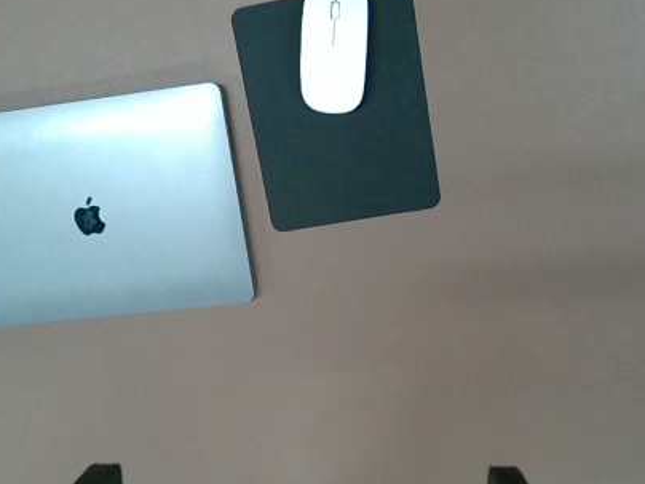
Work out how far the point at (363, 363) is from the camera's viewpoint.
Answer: roughly 629 mm
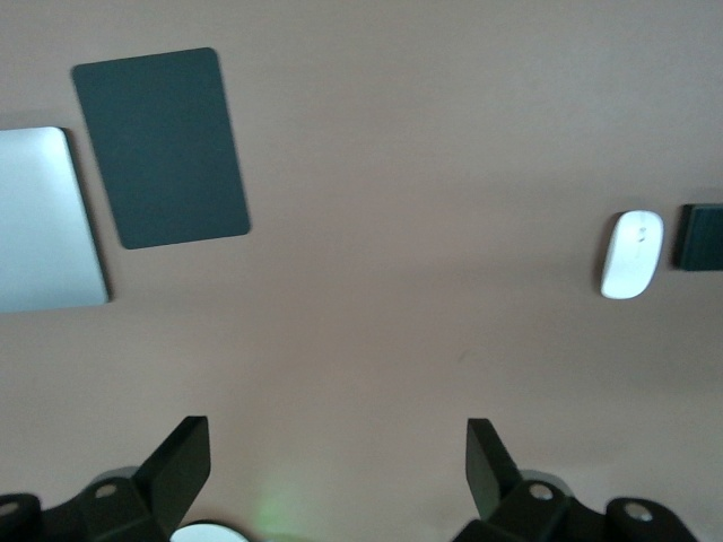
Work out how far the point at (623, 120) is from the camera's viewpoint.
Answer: roughly 509 mm
